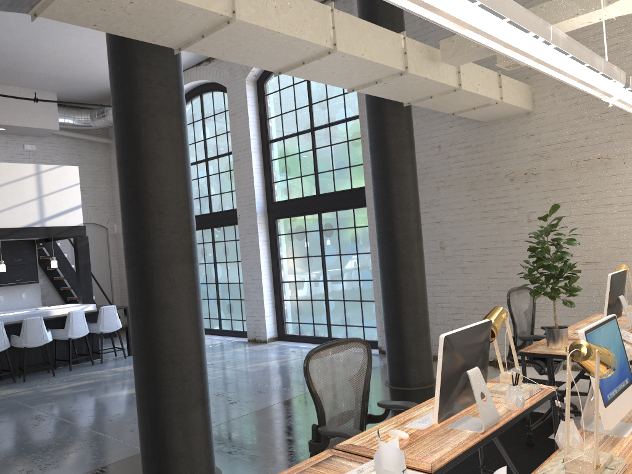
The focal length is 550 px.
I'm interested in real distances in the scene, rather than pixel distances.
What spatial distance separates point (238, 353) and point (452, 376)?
6831 mm

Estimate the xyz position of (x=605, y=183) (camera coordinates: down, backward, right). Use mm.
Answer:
(-664, -5873, 3103)

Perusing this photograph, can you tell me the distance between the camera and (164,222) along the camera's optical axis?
12.6 feet

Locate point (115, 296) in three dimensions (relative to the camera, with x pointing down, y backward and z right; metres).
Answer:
(1.25, -13.33, -4.89)

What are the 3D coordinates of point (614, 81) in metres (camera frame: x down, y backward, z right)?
(-0.95, -3.17, 1.73)

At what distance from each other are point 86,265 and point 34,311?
1.29m

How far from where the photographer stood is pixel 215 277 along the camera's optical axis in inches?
442

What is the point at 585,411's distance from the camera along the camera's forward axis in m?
2.47

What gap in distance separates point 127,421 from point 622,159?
5858mm

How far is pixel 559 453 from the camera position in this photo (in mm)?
2154

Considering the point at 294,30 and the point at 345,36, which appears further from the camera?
the point at 345,36

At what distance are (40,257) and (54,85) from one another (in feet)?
12.2

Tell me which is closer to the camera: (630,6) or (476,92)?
(630,6)

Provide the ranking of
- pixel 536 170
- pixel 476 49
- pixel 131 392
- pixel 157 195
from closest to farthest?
pixel 157 195 < pixel 476 49 < pixel 536 170 < pixel 131 392

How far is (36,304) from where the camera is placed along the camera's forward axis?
458 inches

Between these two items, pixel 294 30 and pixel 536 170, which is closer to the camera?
pixel 294 30

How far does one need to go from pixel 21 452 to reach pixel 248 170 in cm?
604

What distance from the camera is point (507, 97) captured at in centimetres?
583

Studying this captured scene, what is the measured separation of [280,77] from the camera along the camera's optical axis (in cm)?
963

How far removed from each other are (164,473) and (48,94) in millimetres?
10319

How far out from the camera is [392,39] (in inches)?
170

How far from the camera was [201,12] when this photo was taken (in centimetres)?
304

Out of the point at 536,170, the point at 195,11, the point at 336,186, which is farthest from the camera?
the point at 336,186
